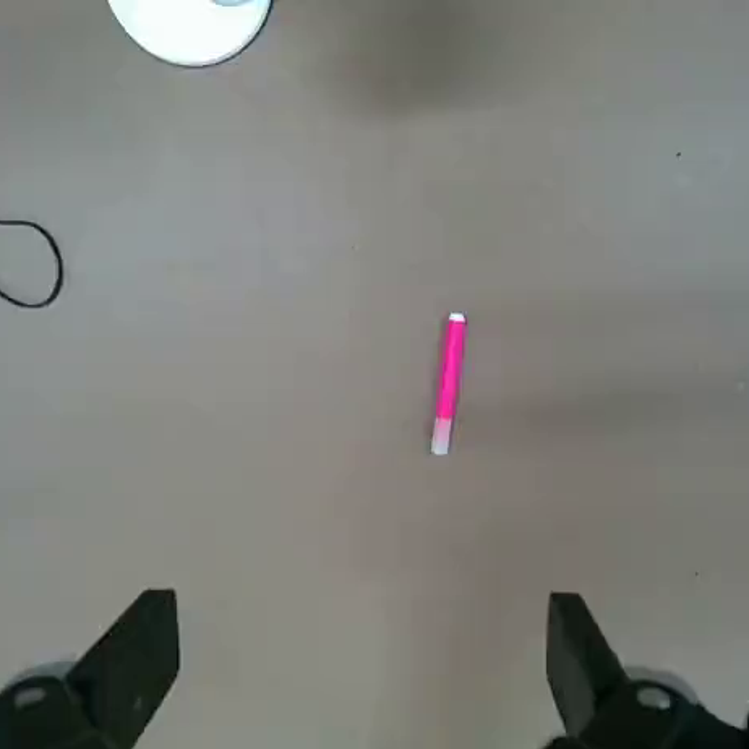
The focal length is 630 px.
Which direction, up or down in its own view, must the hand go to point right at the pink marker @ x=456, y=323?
up
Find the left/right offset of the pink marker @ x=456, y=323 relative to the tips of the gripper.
right by 51 millimeters
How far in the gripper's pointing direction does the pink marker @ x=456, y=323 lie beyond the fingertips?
422 millimeters
